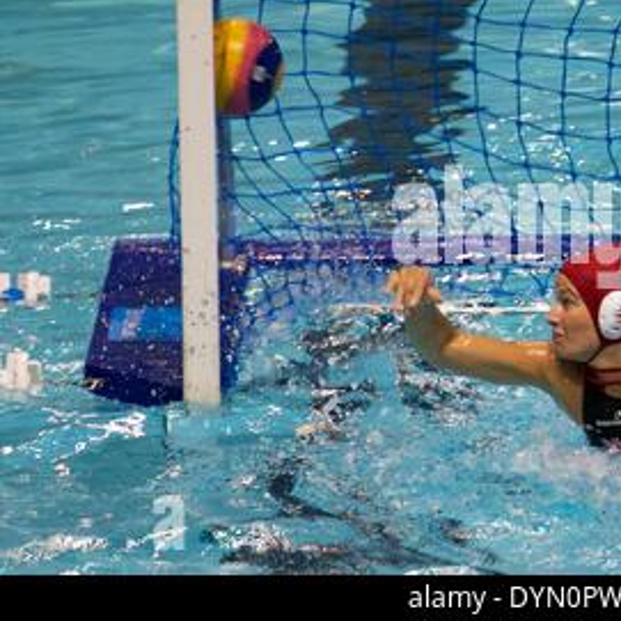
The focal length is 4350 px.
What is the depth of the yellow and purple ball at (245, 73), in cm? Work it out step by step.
Edge pixels: (245, 18), (245, 116)
True span: about 24.0 cm
Span in pixels = 116 - 18 = 98 px
Depth = focal length * true span / span in pixels = 4350 * 24.0 / 98 = 1065.3 cm
